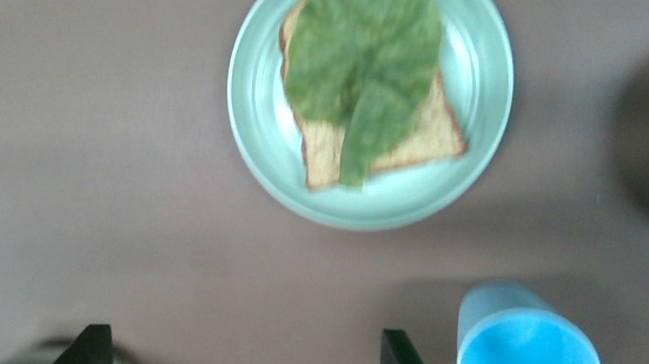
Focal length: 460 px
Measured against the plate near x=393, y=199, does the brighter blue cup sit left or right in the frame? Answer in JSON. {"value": "right"}
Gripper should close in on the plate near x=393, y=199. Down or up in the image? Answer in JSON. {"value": "up"}
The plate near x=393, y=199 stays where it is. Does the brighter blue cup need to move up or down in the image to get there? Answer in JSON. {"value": "up"}
